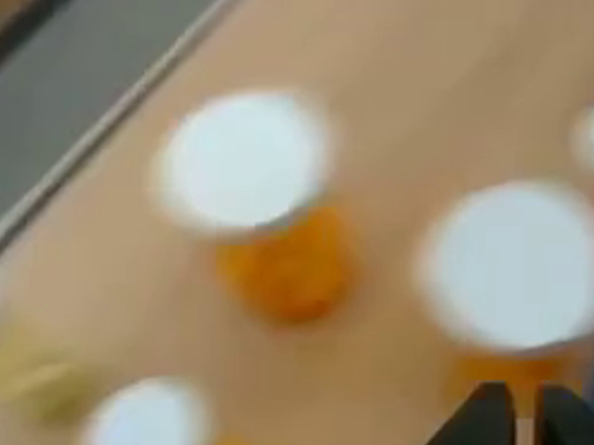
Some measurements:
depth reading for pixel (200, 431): 18.7 centimetres
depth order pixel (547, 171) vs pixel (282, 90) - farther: pixel (282, 90)
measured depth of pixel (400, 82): 29.9 centimetres
